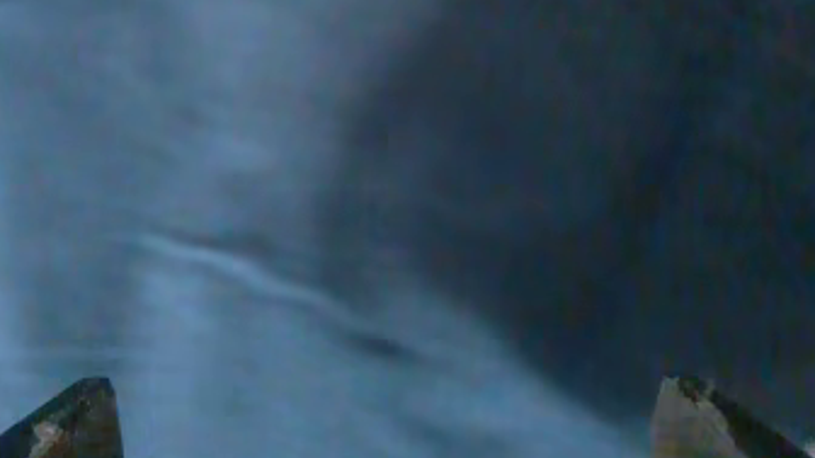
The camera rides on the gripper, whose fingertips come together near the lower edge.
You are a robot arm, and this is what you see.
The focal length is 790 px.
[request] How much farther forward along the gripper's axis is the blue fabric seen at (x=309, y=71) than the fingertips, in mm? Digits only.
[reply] 94
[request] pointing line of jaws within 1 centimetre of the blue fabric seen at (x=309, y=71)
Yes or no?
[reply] No.
